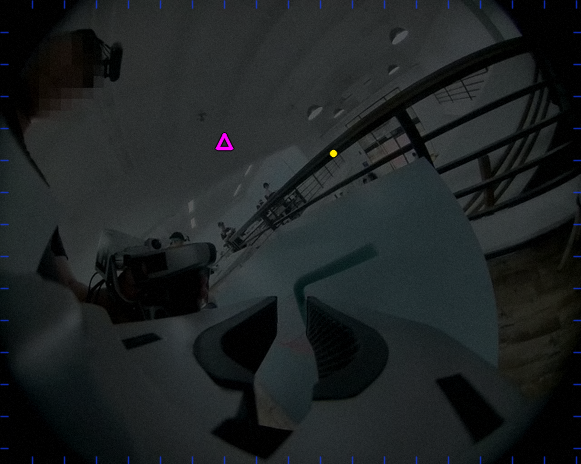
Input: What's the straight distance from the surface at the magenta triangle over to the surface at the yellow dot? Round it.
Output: 12 feet.
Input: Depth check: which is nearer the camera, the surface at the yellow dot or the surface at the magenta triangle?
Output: The surface at the yellow dot.
